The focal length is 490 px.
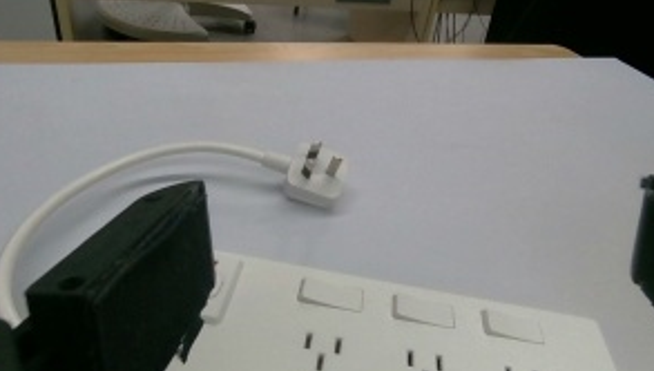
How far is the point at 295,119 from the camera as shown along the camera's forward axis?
40.6 cm

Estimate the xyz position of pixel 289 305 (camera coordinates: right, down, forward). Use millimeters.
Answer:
(-16, 53, 221)

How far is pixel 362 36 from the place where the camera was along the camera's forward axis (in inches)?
82.08

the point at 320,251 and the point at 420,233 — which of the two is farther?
the point at 420,233

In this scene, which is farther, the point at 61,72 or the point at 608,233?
the point at 61,72

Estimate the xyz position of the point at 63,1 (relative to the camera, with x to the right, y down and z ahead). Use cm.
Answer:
(-68.3, -48.2, 131.3)

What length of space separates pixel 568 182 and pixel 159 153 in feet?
1.030

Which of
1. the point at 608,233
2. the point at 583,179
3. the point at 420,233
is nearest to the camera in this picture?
the point at 420,233

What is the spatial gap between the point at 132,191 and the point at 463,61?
1.383 ft

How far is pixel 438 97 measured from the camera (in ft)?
1.585

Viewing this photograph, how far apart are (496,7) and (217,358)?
1662 millimetres

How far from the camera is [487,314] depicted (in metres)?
0.227

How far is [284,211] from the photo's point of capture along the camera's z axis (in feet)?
1.022

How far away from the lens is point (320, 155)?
314mm

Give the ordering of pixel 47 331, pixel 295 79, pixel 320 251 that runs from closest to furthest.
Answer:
1. pixel 47 331
2. pixel 320 251
3. pixel 295 79

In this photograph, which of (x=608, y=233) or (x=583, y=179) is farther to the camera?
(x=583, y=179)

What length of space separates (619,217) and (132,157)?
13.71 inches

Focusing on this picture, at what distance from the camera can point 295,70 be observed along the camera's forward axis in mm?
483

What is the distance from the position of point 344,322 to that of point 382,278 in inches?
2.52

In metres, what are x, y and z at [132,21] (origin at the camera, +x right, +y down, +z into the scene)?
(-0.685, -0.586, 1.773)

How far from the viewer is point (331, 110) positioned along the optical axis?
427 millimetres

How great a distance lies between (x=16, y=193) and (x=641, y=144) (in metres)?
0.529

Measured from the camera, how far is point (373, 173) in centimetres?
35.8
